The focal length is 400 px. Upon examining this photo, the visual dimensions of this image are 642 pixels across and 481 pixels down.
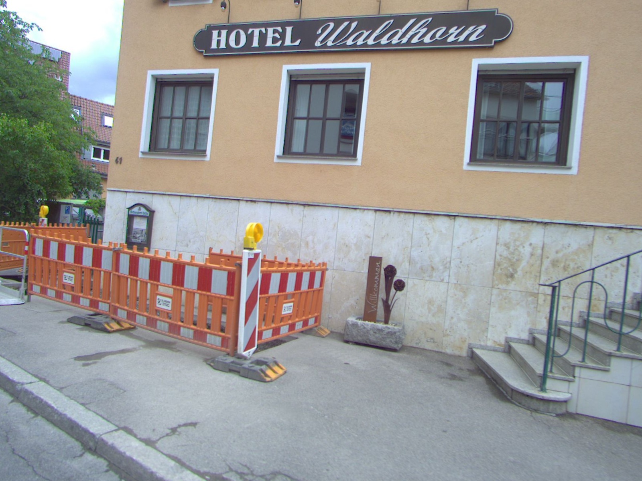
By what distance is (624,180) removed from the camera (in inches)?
215

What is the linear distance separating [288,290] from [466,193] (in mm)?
3043

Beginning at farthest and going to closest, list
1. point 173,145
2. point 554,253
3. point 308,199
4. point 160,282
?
point 173,145 → point 308,199 → point 554,253 → point 160,282

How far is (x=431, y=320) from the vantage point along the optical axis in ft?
19.8

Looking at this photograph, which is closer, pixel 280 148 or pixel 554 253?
pixel 554 253

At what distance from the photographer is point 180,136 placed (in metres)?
7.88

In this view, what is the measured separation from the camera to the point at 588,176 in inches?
219

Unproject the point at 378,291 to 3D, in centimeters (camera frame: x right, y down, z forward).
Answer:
(89, 76, 613)

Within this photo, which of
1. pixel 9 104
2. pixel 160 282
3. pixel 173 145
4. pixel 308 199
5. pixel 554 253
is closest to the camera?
pixel 160 282

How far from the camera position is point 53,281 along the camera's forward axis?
8.93 meters

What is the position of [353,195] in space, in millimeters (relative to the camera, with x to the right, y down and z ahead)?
(527, -709, 6452)

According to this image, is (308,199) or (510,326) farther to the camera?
(308,199)

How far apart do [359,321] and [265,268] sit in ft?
5.76

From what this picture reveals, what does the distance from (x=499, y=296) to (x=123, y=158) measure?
23.3 feet

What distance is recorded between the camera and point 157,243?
7455 millimetres

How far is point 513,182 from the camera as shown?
581cm

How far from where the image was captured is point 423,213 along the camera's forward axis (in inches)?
243

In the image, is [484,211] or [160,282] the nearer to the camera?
[160,282]

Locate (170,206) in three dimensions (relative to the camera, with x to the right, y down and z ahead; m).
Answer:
(-2.80, -0.60, 7.42)

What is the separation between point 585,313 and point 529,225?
4.57 ft

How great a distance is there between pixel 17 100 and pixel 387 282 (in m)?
15.4

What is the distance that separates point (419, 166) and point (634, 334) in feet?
11.2

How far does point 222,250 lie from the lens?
6.97 m
